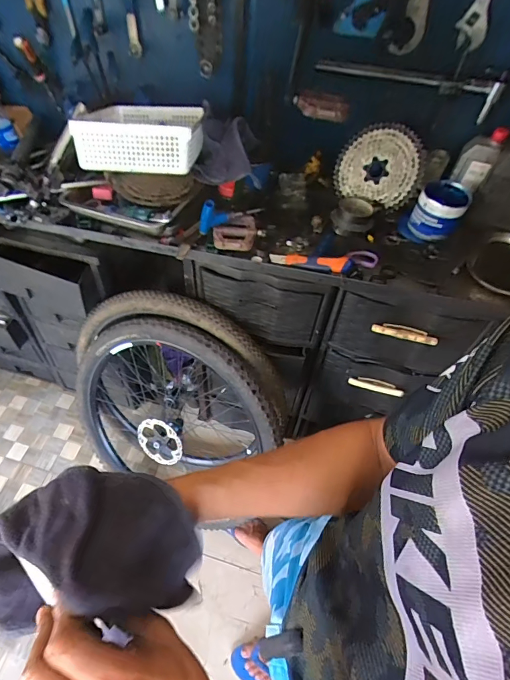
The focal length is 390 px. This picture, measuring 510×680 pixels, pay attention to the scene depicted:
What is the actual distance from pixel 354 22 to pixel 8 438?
5.655 feet

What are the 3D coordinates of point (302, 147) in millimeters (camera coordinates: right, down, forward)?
(109, -462, 1009)

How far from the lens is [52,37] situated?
102.2 centimetres

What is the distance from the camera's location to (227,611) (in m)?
1.169

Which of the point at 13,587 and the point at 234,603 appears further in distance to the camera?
the point at 234,603

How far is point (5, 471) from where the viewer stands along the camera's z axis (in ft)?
4.548

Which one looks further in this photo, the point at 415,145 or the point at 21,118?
the point at 21,118

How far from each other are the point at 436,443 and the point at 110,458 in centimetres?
126.6

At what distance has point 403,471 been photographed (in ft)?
0.932

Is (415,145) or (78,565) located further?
(415,145)

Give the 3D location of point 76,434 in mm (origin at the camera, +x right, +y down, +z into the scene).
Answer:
(-736, 395, 1508)

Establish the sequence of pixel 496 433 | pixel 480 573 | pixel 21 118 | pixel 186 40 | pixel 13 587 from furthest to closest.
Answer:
1. pixel 21 118
2. pixel 186 40
3. pixel 13 587
4. pixel 496 433
5. pixel 480 573

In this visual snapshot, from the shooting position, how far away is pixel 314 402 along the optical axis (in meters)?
1.235

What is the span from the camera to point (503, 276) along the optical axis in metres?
0.964

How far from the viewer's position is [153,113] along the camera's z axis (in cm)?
102.8

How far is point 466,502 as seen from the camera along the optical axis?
8.54 inches

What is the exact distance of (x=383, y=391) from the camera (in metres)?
1.081

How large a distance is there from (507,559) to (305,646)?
265 millimetres

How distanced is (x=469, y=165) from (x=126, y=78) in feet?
2.853

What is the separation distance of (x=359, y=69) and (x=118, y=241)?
698 millimetres

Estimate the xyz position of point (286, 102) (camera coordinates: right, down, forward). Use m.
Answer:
(0.055, -0.451, 0.798)

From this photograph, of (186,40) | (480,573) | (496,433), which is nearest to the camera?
(480,573)

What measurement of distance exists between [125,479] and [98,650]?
0.132 metres
